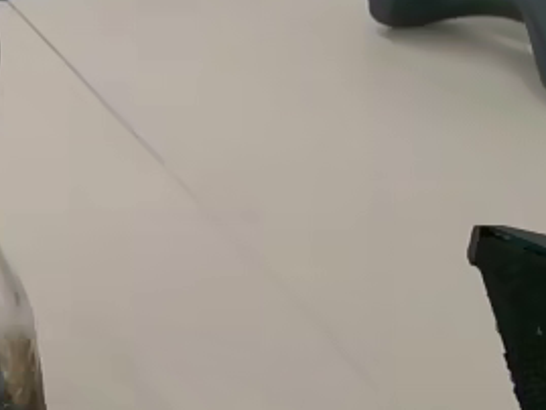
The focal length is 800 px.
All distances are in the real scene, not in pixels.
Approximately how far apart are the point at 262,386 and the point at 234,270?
80 millimetres

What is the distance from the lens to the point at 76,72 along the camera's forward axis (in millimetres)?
615

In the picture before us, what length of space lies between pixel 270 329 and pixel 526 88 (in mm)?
325

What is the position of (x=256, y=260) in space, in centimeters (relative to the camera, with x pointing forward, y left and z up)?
(44.6, 1.0, -3.0)

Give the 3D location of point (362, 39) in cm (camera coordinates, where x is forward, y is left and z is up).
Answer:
(68.3, -7.2, 13.8)

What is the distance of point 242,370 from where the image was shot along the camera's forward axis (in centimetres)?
38.0

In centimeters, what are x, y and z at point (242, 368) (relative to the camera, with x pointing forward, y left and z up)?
(38.1, 1.5, -7.6)

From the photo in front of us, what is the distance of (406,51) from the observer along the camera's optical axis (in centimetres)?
66.8

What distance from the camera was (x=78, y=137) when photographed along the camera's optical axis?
1.763ft

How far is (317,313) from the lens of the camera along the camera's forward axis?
41.5 cm

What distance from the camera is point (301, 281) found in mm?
434

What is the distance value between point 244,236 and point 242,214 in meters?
0.021

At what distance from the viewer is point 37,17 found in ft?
2.297

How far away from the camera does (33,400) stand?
15.2 cm

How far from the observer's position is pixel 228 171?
514mm
